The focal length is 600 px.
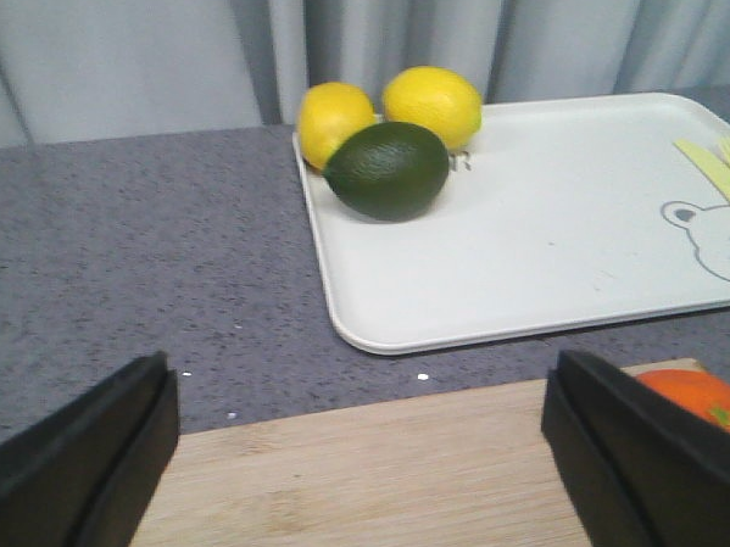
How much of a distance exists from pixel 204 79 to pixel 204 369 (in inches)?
10.77

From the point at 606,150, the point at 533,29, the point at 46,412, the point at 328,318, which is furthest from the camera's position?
the point at 533,29

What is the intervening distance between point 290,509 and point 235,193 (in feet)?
0.860

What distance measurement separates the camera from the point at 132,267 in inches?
15.18

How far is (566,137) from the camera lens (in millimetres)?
525

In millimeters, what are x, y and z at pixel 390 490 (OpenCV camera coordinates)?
(11, 93, 262)

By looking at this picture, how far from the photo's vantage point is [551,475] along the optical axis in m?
0.269

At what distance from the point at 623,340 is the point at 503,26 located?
0.351m

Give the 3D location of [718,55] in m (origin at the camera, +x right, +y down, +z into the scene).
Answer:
(0.361, -0.223, 0.610)

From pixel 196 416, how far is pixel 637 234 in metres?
0.315

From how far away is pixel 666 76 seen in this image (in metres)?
0.612

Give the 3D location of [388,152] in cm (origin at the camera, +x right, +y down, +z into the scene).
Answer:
(1.5, -7.9, 38.8)

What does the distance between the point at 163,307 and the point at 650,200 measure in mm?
357

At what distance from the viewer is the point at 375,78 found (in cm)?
55.0

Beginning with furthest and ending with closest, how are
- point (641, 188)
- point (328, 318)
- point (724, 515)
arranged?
point (641, 188) > point (328, 318) > point (724, 515)

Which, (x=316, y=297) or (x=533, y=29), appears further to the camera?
(x=533, y=29)

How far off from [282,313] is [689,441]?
29.8 centimetres

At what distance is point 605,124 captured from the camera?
544mm

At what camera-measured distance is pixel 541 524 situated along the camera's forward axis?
253mm

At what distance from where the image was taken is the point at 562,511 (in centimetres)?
25.8

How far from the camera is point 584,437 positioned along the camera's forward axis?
0.094 m

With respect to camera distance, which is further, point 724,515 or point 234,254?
point 234,254

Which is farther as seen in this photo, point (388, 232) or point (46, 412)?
point (388, 232)
